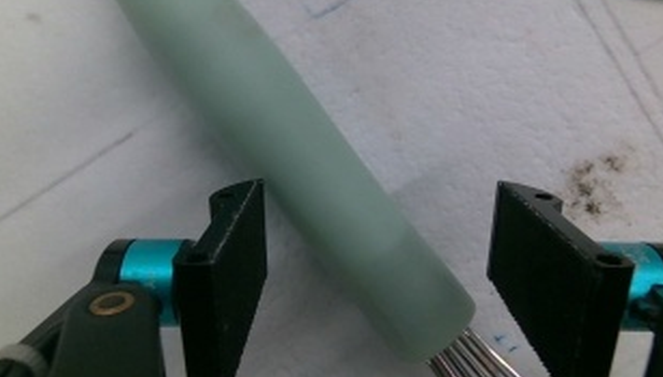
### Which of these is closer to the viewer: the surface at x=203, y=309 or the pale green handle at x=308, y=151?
surface at x=203, y=309

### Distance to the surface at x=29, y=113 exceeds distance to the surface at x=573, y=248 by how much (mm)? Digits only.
51

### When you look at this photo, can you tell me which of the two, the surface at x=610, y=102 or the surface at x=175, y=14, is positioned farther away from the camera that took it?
surface at x=610, y=102

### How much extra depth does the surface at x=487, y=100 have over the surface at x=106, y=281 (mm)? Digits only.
48

